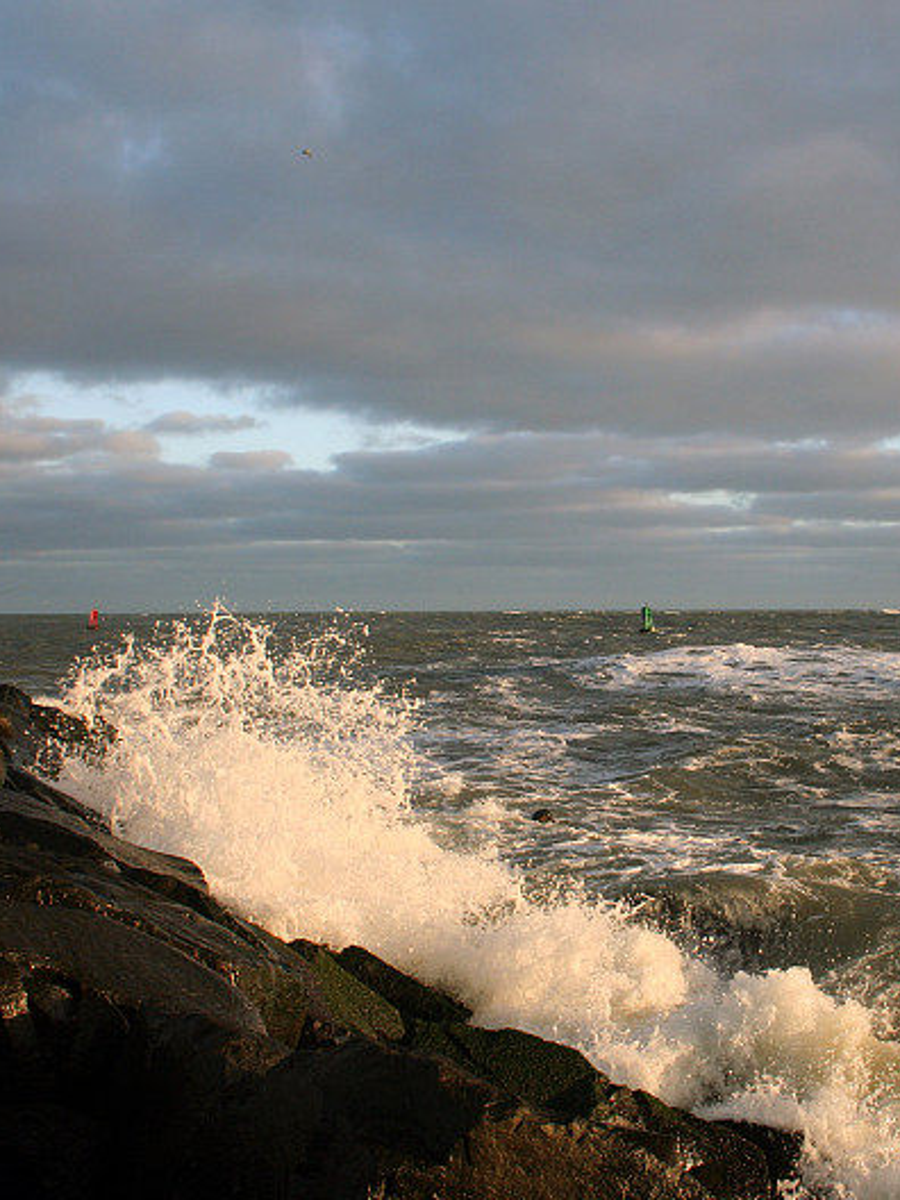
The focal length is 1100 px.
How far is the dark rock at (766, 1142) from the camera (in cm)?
426.6
